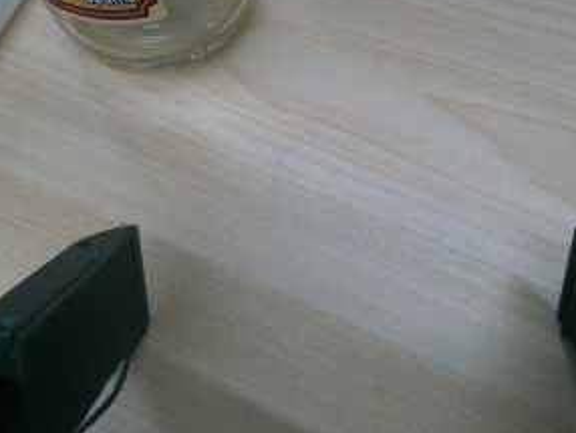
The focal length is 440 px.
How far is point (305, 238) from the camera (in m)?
0.106
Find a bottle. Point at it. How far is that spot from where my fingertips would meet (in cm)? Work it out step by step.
Where the fingertips would meet: at (346, 238), depth ~ 11.2 cm
Bottle: at (150, 19), depth ~ 11.0 cm
Ahead = object depth - fingertip depth = 11.0 - 11.2 = -0.2 cm
Right of the fingertips ~ -5.0 cm
Down from the fingertips ~ -5.6 cm
Distance = sqrt(ahead**2 + right**2 + down**2) = sqrt((-0.2)**2 + (-5.0)**2 + (-5.6)**2) = 7.5 cm
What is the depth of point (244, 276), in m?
0.102
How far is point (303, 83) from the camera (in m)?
0.129
